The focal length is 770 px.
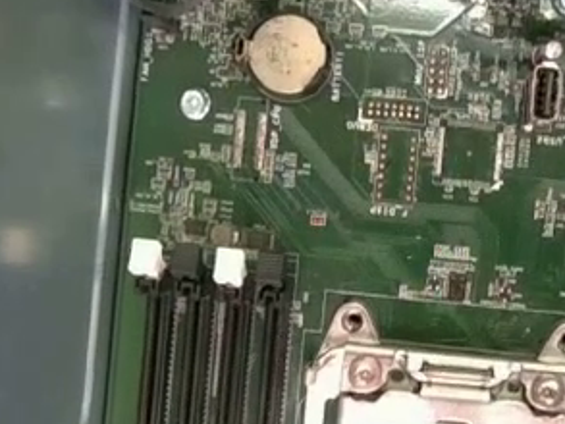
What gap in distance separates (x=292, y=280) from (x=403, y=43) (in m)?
0.069

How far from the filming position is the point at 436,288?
0.642 feet

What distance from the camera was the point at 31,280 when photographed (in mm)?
174

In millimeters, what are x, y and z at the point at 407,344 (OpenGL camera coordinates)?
(33, -34, -196)

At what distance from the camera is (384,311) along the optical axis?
19.8 centimetres

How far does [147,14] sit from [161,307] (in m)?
0.077

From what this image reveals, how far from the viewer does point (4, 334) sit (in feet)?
0.543

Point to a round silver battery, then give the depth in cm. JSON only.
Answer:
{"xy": [286, 53], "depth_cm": 19.8}

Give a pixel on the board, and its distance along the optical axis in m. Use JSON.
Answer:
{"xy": [450, 160], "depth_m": 0.196}

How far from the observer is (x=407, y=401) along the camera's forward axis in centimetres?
18.9

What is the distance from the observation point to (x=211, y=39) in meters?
0.208

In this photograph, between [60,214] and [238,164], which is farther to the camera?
[238,164]

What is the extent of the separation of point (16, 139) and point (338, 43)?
0.083m

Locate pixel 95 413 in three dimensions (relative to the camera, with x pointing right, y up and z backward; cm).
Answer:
(-4.8, -5.2, -20.7)

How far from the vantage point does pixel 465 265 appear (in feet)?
0.638

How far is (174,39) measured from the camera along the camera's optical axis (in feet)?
0.688

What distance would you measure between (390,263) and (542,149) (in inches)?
1.95

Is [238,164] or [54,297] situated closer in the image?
[54,297]

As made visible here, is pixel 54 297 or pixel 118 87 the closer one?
pixel 54 297
